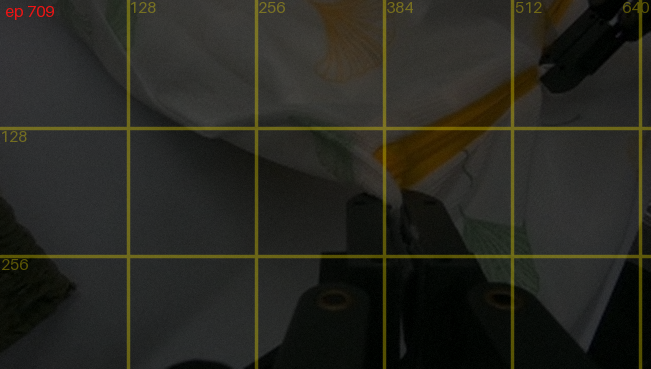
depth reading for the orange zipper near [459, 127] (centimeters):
16.8
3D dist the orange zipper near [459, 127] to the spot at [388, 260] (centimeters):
10.4
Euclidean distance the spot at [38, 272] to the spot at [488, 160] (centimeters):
17.2
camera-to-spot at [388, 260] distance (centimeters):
7.9
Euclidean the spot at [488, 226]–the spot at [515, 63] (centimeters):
6.9
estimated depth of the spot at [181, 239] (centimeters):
18.9
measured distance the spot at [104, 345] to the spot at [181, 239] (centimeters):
4.8
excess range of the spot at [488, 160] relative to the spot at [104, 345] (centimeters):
3.0
